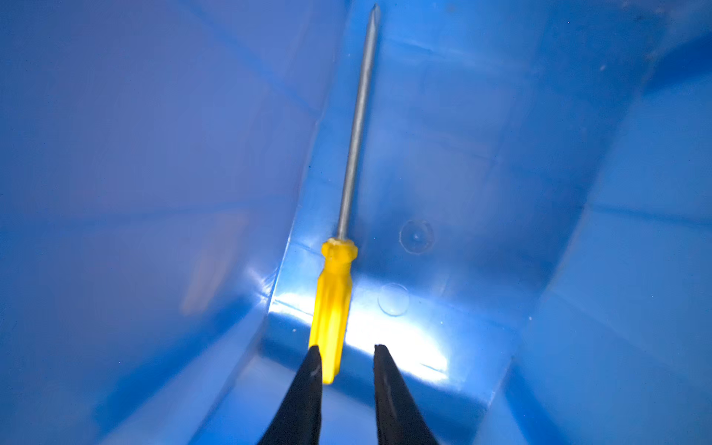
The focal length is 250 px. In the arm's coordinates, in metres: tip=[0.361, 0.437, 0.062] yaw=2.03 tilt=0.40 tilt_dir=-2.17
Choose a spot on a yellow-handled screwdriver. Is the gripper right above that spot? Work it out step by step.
Yellow-handled screwdriver: at (333, 308)
Where the gripper would land: (361, 308)
Offset right in the picture ≈ -0.011 m
Offset up in the picture ≈ 0.007 m
Picture right, in the arm's axes = (cos(yaw), sin(yaw)) = (cos(2.03), sin(2.03)) = (-0.443, 0.896)
Picture up, in the arm's axes = (-sin(yaw), cos(yaw)) = (-0.896, -0.443)
Move = offset right × picture right + offset up × picture up = -0.011 × (-0.443, 0.896) + 0.007 × (-0.896, -0.443) = (-0.001, -0.013) m
Goal = tip + move = (0.361, 0.437) + (-0.001, -0.013) = (0.360, 0.424) m
Distance to move = √((-0.001)² + (-0.013)²) = 0.013 m
Lined up (within 0.02 m)? 0.013 < 0.02, so yes
